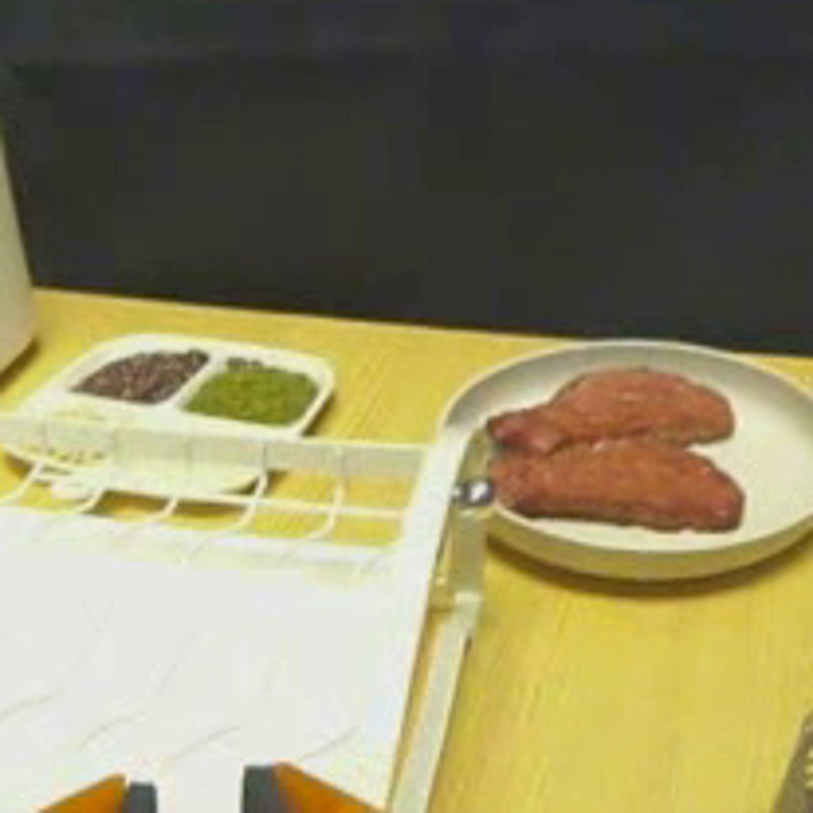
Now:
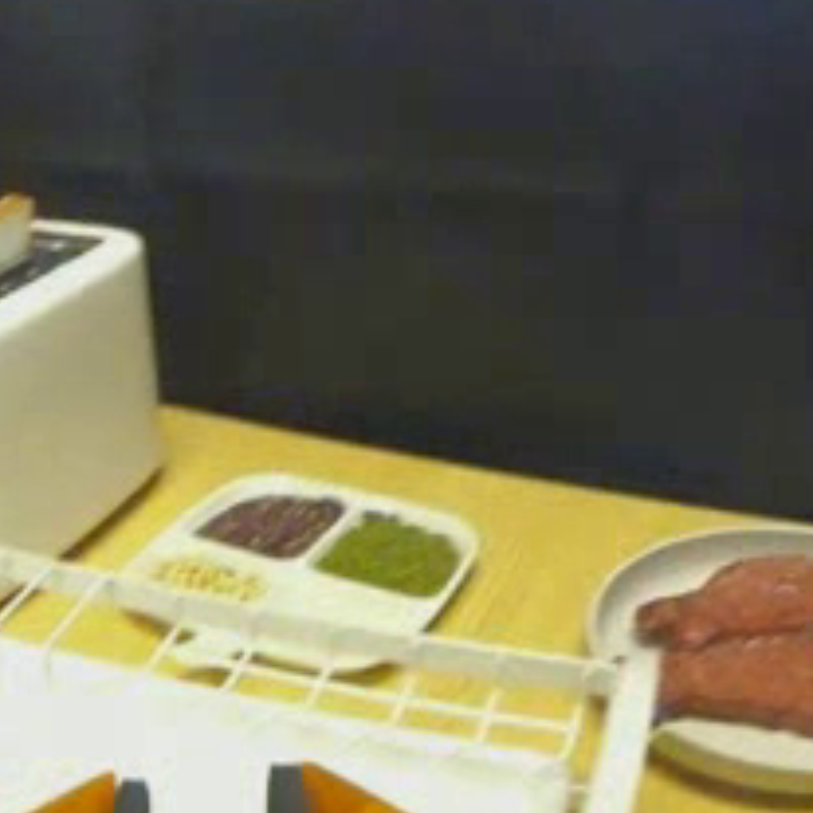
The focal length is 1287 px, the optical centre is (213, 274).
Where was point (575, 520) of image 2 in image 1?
[426, 354]
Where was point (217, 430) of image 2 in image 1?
[90, 304]
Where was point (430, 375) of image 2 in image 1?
[284, 238]
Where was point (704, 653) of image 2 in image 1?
[553, 458]
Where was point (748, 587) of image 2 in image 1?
[594, 397]
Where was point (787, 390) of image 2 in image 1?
[621, 224]
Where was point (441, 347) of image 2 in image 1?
[291, 211]
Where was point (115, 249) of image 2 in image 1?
out of view
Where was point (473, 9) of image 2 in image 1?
out of view
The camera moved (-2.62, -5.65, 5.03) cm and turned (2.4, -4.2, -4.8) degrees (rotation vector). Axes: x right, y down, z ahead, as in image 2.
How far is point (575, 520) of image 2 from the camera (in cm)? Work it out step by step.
Same point in image 1: (426, 354)
Lens distortion: too large to triangulate
Estimated depth ≈ 69.2 cm
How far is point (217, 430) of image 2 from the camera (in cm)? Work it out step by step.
Same point in image 1: (90, 304)
Lens distortion: too large to triangulate
Estimated depth ≈ 84.0 cm
